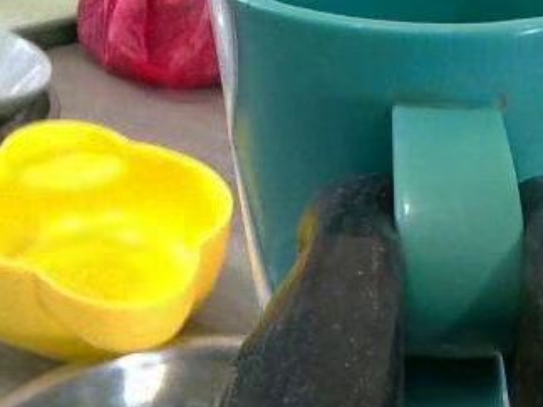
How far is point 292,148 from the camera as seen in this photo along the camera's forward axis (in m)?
0.106

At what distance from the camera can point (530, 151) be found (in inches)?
3.68

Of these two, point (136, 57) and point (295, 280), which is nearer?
point (295, 280)

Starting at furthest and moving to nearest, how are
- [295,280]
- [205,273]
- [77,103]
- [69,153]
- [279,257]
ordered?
[77,103]
[69,153]
[205,273]
[279,257]
[295,280]

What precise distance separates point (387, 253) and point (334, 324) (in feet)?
0.041

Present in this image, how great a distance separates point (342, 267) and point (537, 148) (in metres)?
0.041

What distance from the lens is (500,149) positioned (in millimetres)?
80

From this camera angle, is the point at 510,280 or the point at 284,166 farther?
the point at 284,166

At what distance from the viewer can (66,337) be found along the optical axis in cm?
22.8

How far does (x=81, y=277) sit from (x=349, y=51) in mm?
220

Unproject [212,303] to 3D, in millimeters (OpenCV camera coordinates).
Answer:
(-25, 43, 309)

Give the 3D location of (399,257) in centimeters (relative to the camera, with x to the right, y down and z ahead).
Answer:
(1.4, 0.6, 7.3)

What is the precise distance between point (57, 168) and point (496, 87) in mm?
249

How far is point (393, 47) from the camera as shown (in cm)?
8.6

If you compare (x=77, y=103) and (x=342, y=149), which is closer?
(x=342, y=149)

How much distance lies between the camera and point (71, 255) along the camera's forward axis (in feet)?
0.974

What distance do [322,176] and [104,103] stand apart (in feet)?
1.391

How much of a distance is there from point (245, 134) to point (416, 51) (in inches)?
1.59

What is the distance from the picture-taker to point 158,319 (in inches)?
8.63

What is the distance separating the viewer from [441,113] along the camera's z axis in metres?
0.087

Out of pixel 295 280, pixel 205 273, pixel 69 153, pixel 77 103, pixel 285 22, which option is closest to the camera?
pixel 295 280

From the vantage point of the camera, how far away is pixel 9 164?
29.2cm

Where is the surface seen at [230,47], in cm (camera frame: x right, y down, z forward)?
(-0.6, -2.4, 10.8)
